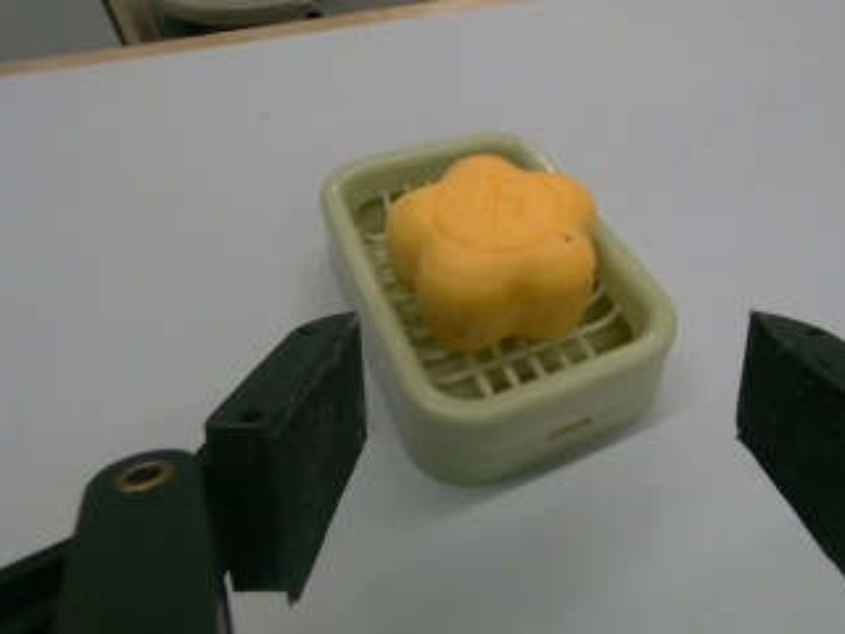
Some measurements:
Side to side, the width of the orange flower-shaped soap is about 6.0 cm.
Taking depth into account, the soap dish seen at (x=497, y=405) and the orange flower-shaped soap seen at (x=489, y=231) are 4.8 cm apart.
